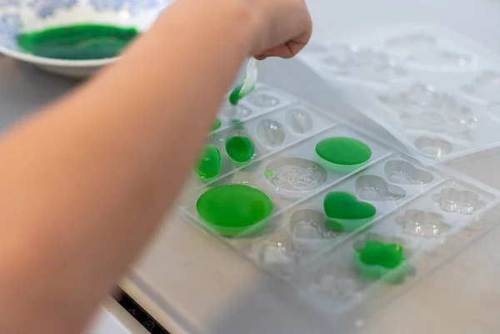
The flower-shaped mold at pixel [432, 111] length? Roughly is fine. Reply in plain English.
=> I'd say 6 centimetres.
